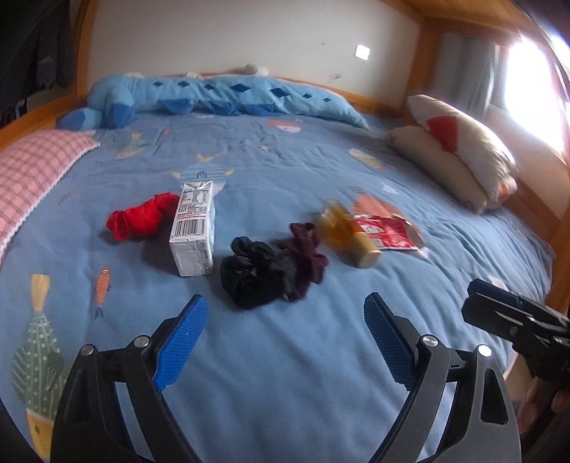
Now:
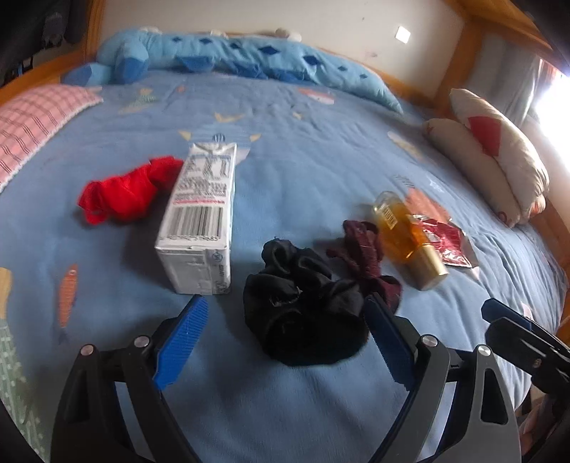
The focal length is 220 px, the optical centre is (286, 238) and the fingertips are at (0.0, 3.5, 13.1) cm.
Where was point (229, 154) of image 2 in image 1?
[208, 188]
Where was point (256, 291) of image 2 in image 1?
[227, 266]
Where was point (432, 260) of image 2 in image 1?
[363, 243]
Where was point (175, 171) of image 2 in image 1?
[174, 201]
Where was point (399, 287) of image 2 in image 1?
[326, 260]
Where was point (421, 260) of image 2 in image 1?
[355, 245]
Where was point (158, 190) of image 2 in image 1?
[163, 215]
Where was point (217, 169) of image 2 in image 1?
[200, 198]
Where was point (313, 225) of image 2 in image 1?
[270, 229]
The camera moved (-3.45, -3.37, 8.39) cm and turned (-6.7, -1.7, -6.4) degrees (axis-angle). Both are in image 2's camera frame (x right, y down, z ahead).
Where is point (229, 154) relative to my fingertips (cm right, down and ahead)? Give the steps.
Same point in image 1: (208, 188)
Lens distortion: too large to triangulate
Depth ~ 15.4 cm
Right of the camera ~ -4.3 cm
Down from the camera ~ -6.4 cm
From the fingertips = (right, down, depth) - fingertips = (-4.3, -6.4, 15.4) - (0.0, 3.5, 13.1) = (-4.3, -9.9, 2.3) cm
If I closed now, would that point be between the fingertips? no
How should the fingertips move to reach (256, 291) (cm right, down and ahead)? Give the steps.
Same point in image 1: (227, 266)
Lens distortion: small
Corrected for the turn = (227, 266) rotated by (6.7, 1.7, 6.4) degrees = (233, 234)
Disparity in y = 234 - 291 = -57 px
Pixels from centre = 234 - 238 = -4 px
Depth = (focal length * move down - pixels from centre * move ahead) / disparity = (220 * (-3.37) - (-4) * 8.39) / (-57) = (-741.4 - (-33.56)) / (-57) = -707.84 / (-57) = 12.4 cm
Right of the camera = (x - centre x) * depth / focal length = (256 - 286) * 12.4 / 220 = -1.7 cm
Down from the camera = (y - centre y) * depth / focal length = (291 - 238) * 12.4 / 220 = 3.0 cm
From the fingertips = (right, down, depth) - fingertips = (-1.7, 3.0, 12.4) - (0.0, 3.5, 13.1) = (-1.7, -0.5, -0.7) cm
If I closed now, would that point be between the fingertips? yes
